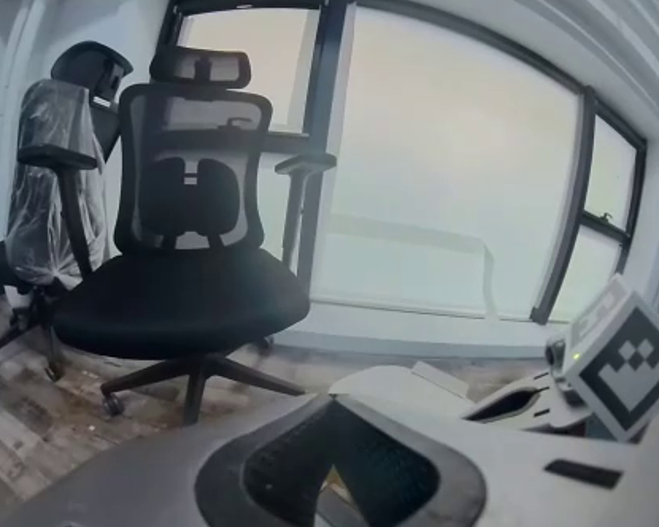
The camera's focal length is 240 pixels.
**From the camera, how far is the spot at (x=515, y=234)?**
Roughly 127.7 centimetres.

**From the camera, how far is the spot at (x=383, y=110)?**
Roughly 109.0 centimetres.

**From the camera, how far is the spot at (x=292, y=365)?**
Roughly 92.8 centimetres.

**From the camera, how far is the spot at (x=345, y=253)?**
Roughly 130.6 centimetres.

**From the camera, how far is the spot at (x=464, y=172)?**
Roughly 117.9 centimetres.

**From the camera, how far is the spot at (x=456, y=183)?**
Roughly 119.6 centimetres.

